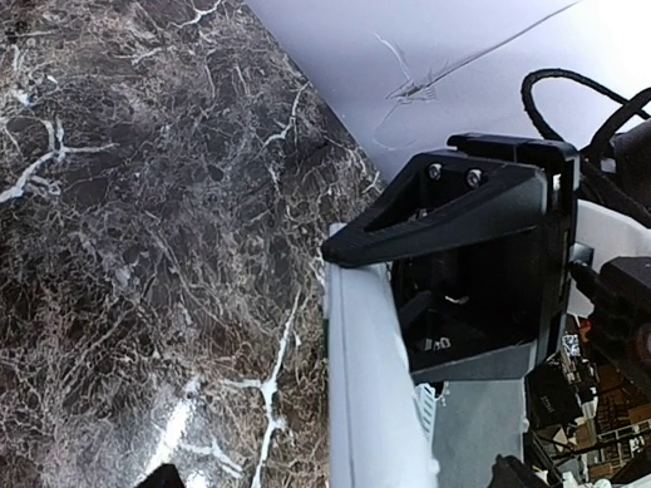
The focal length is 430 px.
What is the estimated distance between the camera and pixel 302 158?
47.2 centimetres

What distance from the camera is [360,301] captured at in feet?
0.385

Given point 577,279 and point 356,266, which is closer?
point 356,266

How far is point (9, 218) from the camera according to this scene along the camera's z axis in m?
0.193

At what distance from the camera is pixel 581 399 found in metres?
3.426

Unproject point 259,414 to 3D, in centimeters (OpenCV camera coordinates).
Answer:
(-4.7, 11.9, 28.3)

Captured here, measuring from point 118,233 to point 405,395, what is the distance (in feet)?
0.738

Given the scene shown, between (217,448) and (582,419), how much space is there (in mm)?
4578

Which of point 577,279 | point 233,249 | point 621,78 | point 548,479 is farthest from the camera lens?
point 548,479

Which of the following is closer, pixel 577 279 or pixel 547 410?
pixel 577 279

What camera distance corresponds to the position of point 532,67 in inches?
21.71

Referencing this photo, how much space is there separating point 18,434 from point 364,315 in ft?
0.586

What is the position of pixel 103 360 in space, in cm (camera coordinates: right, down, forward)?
(-12.3, 6.4, 21.1)

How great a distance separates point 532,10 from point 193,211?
0.530 m

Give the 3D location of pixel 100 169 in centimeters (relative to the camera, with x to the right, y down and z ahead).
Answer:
(-14.8, -5.0, 25.5)

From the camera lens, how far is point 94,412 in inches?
7.62

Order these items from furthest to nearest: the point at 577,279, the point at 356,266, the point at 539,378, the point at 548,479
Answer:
the point at 539,378 > the point at 548,479 > the point at 577,279 > the point at 356,266

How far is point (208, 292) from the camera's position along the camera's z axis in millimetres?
294

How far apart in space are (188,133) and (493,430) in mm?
618

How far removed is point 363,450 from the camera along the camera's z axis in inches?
2.76

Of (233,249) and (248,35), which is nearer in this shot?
(233,249)

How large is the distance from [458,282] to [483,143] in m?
0.065

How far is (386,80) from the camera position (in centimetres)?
61.7
